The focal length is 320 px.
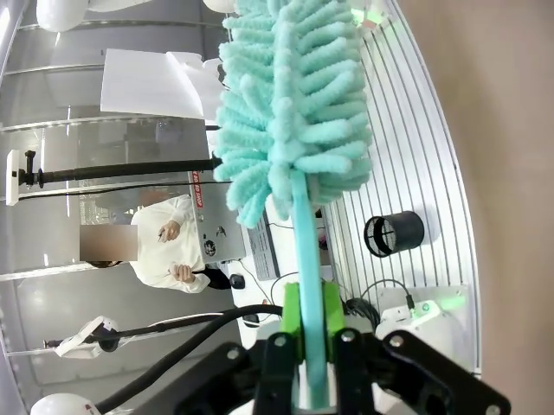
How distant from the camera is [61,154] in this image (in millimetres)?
2159

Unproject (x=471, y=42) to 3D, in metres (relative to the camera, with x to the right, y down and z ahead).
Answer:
(0.256, -0.220, 0.299)

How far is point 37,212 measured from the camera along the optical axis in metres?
1.936

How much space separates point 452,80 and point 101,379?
2558 millimetres

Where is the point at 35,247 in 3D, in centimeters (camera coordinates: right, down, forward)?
(-175.8, 24.0, 188.8)

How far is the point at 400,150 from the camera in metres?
0.508

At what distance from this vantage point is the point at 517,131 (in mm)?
275

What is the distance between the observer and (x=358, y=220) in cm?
61.0

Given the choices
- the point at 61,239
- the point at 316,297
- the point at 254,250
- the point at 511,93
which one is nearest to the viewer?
the point at 316,297

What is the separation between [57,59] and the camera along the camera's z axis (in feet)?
7.228

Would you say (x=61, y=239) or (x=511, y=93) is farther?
(x=61, y=239)

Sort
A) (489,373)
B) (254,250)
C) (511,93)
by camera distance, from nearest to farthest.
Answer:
(511,93) < (489,373) < (254,250)

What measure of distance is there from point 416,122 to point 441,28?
0.168 meters

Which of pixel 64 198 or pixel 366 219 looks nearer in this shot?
pixel 366 219

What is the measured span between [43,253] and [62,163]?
2.452ft

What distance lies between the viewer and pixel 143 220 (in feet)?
4.118

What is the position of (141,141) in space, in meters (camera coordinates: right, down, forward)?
(-1.080, -0.624, 2.450)

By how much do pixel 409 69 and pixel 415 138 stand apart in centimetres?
12.0

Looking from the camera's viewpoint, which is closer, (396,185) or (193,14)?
(396,185)

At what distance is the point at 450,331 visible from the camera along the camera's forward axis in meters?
0.394

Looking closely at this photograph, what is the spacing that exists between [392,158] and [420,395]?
0.504 m

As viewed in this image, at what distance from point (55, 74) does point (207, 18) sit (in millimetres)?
1583

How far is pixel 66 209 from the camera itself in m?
2.034
